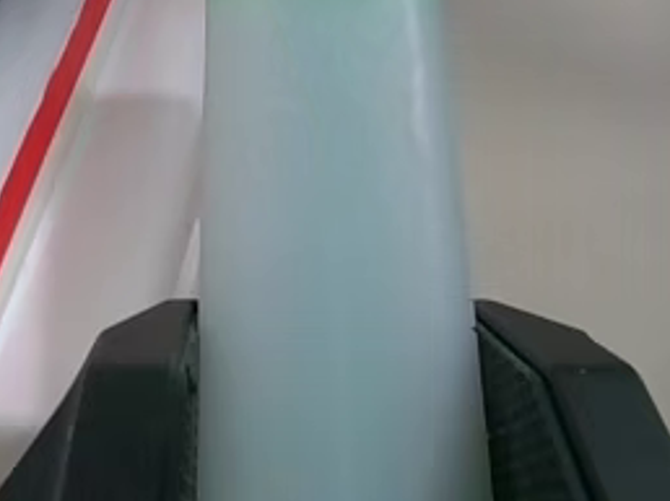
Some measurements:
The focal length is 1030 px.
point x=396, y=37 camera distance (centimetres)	10.2
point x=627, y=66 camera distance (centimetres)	22.3
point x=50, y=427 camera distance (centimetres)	7.2
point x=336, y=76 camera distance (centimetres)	10.0
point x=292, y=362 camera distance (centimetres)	8.7
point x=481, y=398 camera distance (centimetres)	8.7
